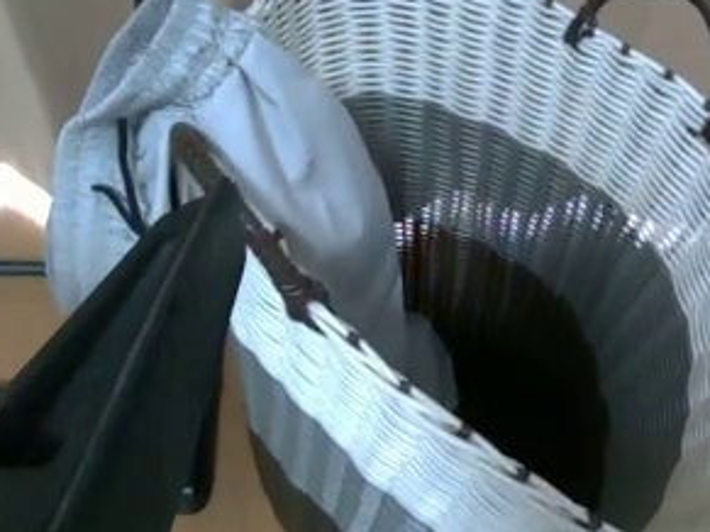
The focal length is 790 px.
The range from the camera to pixel (701,337) is 547 mm.
Of pixel (306,20) and pixel (240,71), nearest the camera position is pixel (240,71).
The Euclidean distance from pixel (616,230) to pixel (240,71) measures 359 mm.
The z-distance from the camera to pixel (655,279) is 606 mm.
By my estimate, pixel (120,101) is 416 mm from the camera.
The distance of pixel (120,101) from pixel (655,279) is about 413 mm.
By my estimate, pixel (455,42) is 664 mm from the camera.
Looking through the camera, pixel (616,230) is about 635 mm away.
